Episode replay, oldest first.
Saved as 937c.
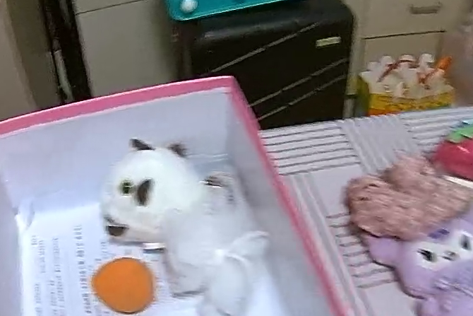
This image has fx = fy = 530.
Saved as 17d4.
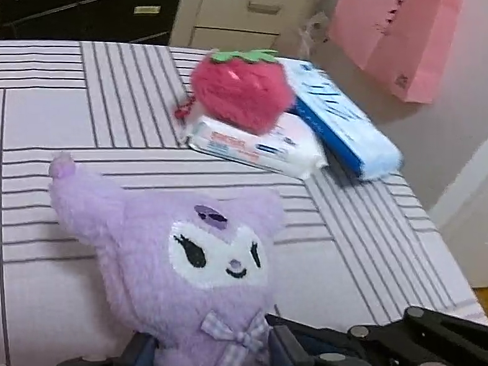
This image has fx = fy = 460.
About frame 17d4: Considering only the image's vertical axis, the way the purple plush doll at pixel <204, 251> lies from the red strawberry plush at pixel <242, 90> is down.
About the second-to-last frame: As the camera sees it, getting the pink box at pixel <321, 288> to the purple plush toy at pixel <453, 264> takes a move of 0.10 m right, 0.01 m up and 0.09 m forward.
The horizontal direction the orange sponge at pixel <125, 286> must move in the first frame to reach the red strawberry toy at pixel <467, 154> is right.
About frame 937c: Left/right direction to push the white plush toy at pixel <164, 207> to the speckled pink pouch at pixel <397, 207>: right.
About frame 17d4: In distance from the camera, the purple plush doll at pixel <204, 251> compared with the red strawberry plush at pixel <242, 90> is closer.
